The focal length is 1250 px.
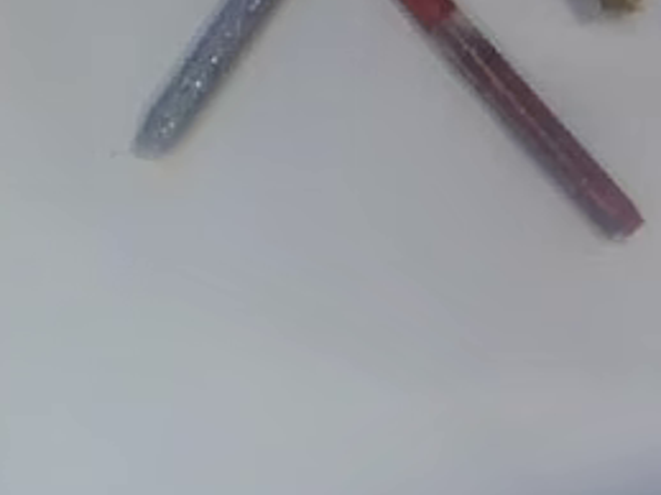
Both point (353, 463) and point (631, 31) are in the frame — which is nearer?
point (353, 463)

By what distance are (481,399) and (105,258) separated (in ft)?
0.432

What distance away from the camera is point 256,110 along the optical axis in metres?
0.427

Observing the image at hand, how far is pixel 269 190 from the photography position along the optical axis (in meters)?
0.422

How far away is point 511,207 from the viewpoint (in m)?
0.430

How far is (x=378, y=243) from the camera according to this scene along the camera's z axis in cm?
42.2

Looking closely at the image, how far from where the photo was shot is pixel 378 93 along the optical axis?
17.08 inches

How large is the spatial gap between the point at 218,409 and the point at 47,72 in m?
0.126

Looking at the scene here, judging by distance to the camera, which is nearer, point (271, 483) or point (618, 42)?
point (271, 483)

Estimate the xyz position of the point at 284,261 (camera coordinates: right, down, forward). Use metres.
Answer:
(-0.015, 0.005, 0.417)

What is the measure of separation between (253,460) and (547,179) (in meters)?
0.139

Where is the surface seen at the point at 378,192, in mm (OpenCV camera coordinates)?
(16, -18, 426)

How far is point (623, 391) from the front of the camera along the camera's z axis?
1.379ft

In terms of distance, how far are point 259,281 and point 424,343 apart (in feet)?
0.193

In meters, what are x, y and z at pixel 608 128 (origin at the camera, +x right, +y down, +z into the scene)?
(0.097, -0.041, 0.441)

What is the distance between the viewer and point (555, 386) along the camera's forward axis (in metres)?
0.418

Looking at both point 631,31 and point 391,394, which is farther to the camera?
point 631,31

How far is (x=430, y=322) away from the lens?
418mm

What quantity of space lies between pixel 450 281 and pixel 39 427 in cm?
14.2

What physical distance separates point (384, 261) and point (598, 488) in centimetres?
10.4

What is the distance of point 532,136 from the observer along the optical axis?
16.85 inches
